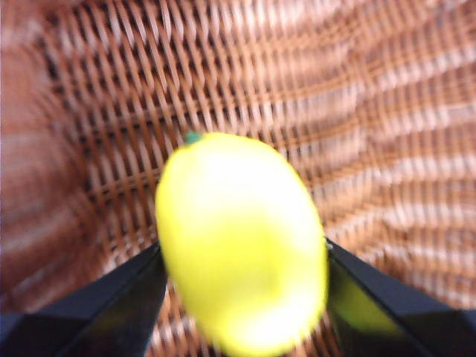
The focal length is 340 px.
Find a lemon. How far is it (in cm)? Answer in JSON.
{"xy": [242, 239], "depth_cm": 9.4}
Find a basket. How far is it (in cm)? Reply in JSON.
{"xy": [372, 111], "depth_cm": 16.3}
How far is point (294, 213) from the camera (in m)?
0.099
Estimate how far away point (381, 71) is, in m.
0.154
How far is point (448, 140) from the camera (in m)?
0.139
